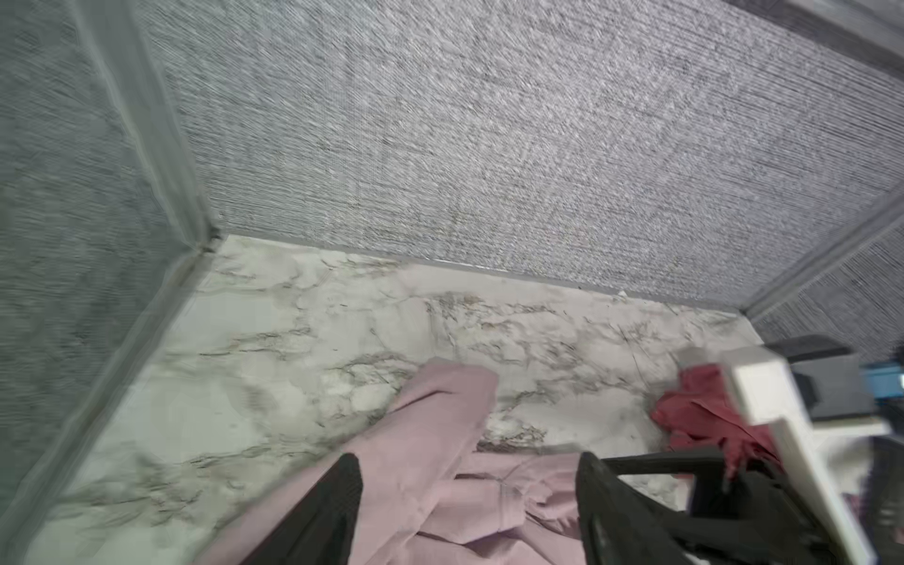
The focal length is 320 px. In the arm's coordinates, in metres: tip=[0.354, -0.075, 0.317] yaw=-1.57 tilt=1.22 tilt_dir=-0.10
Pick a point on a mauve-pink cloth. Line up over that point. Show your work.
Mauve-pink cloth: at (453, 504)
Spot straight below the gripper: (378, 562)
Error right in the picture ≈ 0.073 m
Error up in the picture ≈ 0.046 m
Picture right, in the arm's axes = (cos(yaw), sin(yaw)) = (cos(-1.57), sin(-1.57)) = (0.001, -1.000)
Picture up, in the arm's axes = (-sin(yaw), cos(yaw)) = (1.000, 0.001)
Move = error right · picture right + error up · picture up = 0.073 · (0.001, -1.000) + 0.046 · (1.000, 0.001) = (0.046, -0.073) m
Target = tip + move = (0.354, -0.075) + (0.046, -0.073) = (0.400, -0.148) m
Length of the move = √(0.046² + (-0.073)²) = 0.086 m
Lined up already (within 0.02 m)? 0.086 ≥ 0.02, so no
